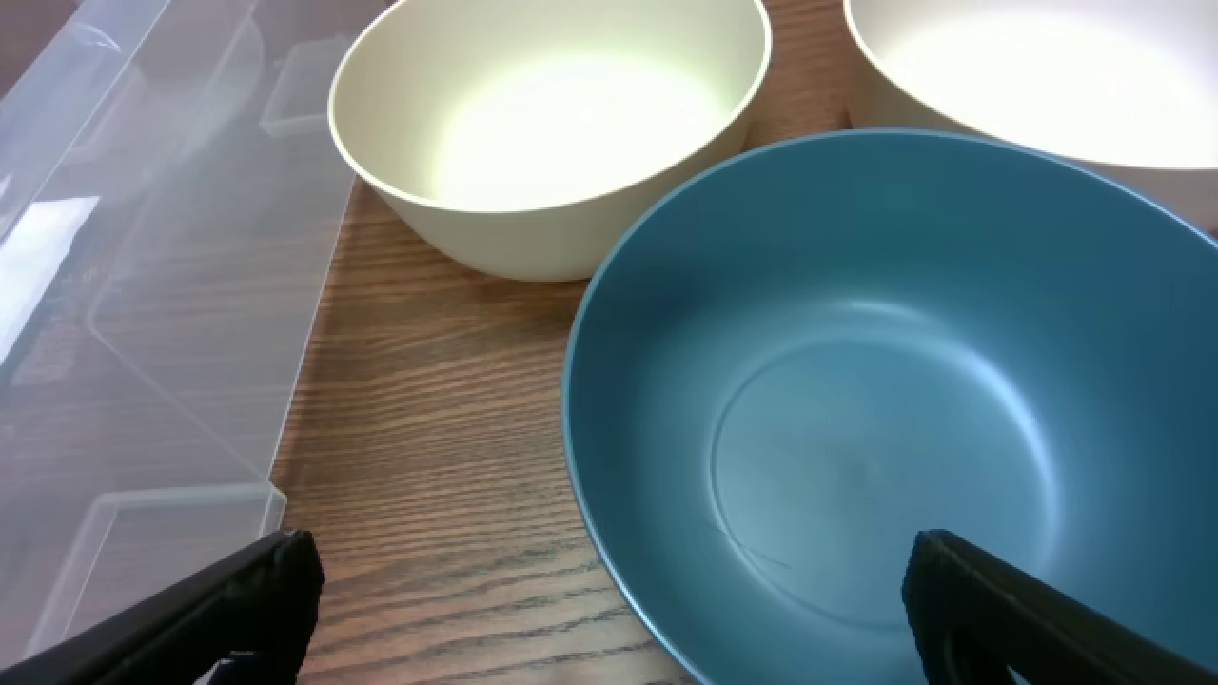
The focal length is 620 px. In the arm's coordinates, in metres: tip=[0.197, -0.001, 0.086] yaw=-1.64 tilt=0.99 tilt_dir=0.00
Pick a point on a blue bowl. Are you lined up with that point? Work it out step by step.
Blue bowl: at (895, 351)
Going straight down, the gripper lands at: (619, 599)
Error right in the image ~ 0.090 m
Error up in the image ~ 0.089 m
Image right, in the arm's axes = (cos(yaw), sin(yaw)) = (cos(-1.64), sin(-1.64)) = (-0.069, -0.998)
Image up, in the arm's axes = (-sin(yaw), cos(yaw)) = (0.998, -0.069)
Move = error right * image right + error up * image up = 0.090 * (-0.069, -0.998) + 0.089 * (0.998, -0.069) = (0.083, -0.096) m
Goal = tip + move = (0.197, -0.001) + (0.083, -0.096) = (0.280, -0.097) m
Length of the move = sqrt(0.083**2 + (-0.096)**2) = 0.127 m
Lined up (within 0.02 m)? 0.127 >= 0.02, so no
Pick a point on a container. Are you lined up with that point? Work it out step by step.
Container: at (530, 113)
Going straight down, the gripper lands at: (619, 599)
Error right in the image ~ -0.047 m
Error up in the image ~ 0.229 m
Image right, in the arm's axes = (cos(yaw), sin(yaw)) = (cos(-1.64), sin(-1.64)) = (-0.069, -0.998)
Image up, in the arm's axes = (-sin(yaw), cos(yaw)) = (0.998, -0.069)
Move = error right * image right + error up * image up = -0.047 * (-0.069, -0.998) + 0.229 * (0.998, -0.069) = (0.232, 0.031) m
Goal = tip + move = (0.197, -0.001) + (0.232, 0.031) = (0.429, 0.030) m
Length of the move = sqrt(0.232**2 + 0.031**2) = 0.234 m
Lined up (within 0.02 m)? 0.234 >= 0.02, so no
